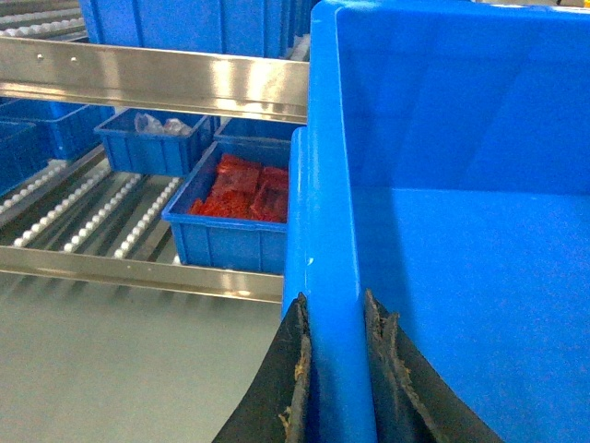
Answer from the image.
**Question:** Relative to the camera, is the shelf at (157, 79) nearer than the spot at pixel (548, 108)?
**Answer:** No

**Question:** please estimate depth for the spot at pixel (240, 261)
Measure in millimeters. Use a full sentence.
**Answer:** The distance between the lens and the spot at pixel (240, 261) is 945 mm.

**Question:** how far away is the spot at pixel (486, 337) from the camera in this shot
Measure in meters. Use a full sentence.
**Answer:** The camera sees the spot at pixel (486, 337) at a depth of 0.259 m.

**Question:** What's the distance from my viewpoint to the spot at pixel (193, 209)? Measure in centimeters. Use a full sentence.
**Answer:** The spot at pixel (193, 209) lies at roughly 102.7 cm from the camera.

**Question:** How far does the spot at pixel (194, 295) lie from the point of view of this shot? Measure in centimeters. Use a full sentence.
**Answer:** The distance from the camera to the spot at pixel (194, 295) is 122.2 cm.

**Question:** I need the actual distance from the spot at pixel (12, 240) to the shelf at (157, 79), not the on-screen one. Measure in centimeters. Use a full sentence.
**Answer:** The estimated distance from the shelf at (157, 79) to the spot at pixel (12, 240) is 76.0 cm.

